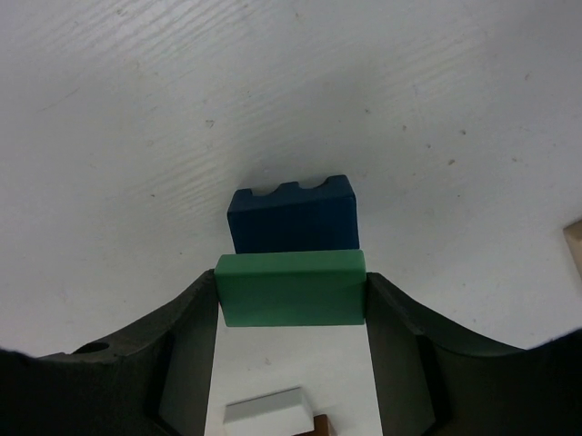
<question>Towing the brown block at x=320, y=422 and the blue block at x=296, y=218 away from the lens together, is the brown block at x=320, y=422 the trailing one?</question>
<answer>no</answer>
<question>Which fits the blank to make this true, closer to or farther from: 'the blue block at x=296, y=218 is ___ the camera than the white block at x=284, y=413'?</question>
<answer>closer to</answer>
